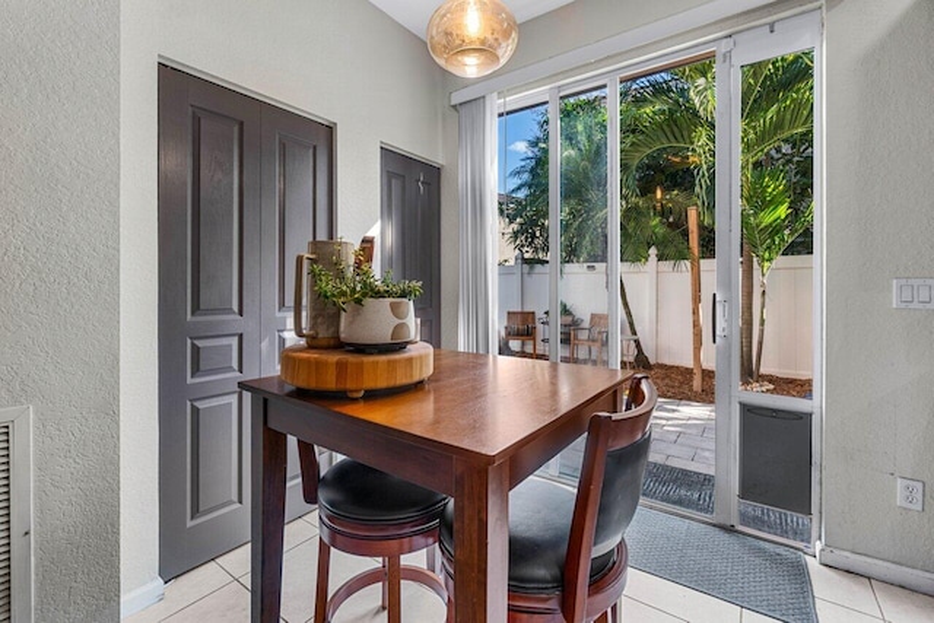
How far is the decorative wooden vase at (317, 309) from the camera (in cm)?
112.9
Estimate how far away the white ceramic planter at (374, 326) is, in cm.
104.4
